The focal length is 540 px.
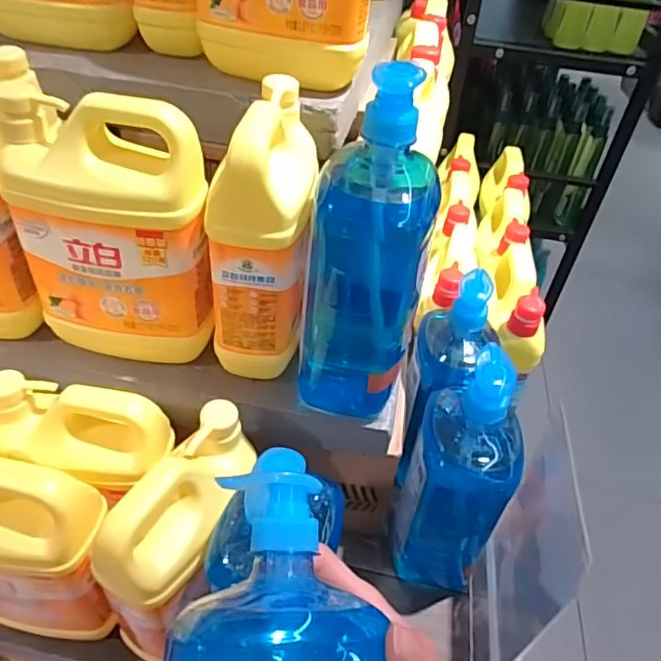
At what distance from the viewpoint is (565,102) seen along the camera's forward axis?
94.4cm

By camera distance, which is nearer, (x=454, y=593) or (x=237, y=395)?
(x=237, y=395)

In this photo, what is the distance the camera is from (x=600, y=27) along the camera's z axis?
0.831 m

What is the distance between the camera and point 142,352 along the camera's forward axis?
0.499 metres

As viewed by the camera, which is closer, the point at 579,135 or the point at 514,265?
the point at 514,265

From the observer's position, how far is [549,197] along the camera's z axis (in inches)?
40.29

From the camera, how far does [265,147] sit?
353 millimetres

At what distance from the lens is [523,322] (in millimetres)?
574

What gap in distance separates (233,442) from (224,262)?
0.488 feet

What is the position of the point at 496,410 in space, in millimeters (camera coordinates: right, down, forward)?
(134, 65, 442)

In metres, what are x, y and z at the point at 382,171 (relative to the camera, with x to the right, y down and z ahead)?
(0.035, -0.108, 0.370)

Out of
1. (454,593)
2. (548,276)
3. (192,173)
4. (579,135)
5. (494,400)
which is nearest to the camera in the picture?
(192,173)

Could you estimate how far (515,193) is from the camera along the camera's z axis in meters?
0.774

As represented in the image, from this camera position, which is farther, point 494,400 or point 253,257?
point 494,400

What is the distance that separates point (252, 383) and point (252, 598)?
0.258 m

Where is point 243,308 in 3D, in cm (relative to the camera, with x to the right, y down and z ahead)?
(-6.9, -1.7, 42.9)

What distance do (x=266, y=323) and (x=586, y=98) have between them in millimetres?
822

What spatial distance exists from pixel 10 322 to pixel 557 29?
2.827 ft

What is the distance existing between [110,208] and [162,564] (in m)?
0.255

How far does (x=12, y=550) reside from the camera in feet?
1.285

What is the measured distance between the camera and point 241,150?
1.149 feet

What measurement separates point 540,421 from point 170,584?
192.6 centimetres

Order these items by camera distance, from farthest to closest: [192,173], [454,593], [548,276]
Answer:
[548,276], [454,593], [192,173]
